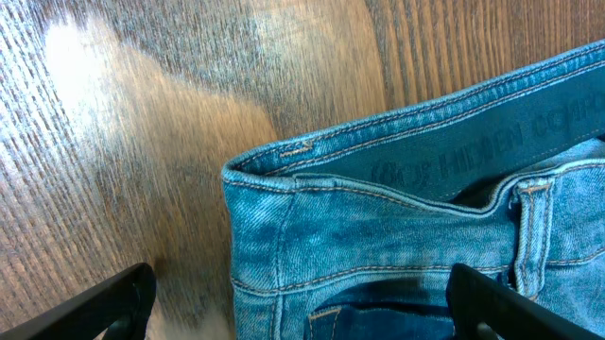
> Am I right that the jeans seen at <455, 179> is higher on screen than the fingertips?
yes
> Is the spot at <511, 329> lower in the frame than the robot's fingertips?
yes
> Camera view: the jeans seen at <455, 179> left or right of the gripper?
right
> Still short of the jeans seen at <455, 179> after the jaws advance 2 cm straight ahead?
yes
